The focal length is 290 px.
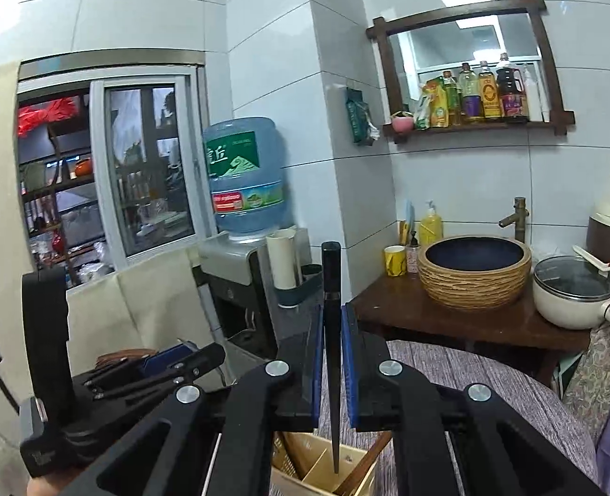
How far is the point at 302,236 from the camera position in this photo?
1.05 m

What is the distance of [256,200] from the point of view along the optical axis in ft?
3.01

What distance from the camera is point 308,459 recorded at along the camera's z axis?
0.33 metres

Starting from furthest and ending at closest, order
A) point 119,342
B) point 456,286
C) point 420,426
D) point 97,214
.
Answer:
point 97,214
point 119,342
point 456,286
point 420,426

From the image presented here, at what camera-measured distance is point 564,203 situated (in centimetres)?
72.5

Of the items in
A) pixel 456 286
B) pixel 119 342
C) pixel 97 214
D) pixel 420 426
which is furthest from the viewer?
pixel 97 214

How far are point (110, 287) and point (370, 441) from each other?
0.91 metres

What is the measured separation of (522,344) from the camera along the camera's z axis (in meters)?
0.57

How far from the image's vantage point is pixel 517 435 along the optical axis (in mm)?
44

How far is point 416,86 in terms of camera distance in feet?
3.23

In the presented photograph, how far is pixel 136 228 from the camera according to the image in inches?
38.18

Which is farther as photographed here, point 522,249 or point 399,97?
point 399,97

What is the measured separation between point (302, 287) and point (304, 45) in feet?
2.68

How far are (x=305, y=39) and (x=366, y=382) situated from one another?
3.416 feet

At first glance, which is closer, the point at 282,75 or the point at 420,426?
the point at 420,426

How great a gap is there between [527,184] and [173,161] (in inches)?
54.50

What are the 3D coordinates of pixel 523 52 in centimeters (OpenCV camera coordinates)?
(77.3, -71.1, 63.4)

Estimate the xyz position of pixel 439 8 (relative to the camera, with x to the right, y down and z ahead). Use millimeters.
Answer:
(513, -963, 764)

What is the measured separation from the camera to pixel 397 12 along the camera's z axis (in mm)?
884

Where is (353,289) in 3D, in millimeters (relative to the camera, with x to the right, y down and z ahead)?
(170, 148, 1016)

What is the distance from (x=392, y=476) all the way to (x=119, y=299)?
0.96 m

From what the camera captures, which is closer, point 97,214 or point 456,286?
point 456,286

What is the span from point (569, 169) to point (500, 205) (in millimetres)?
327
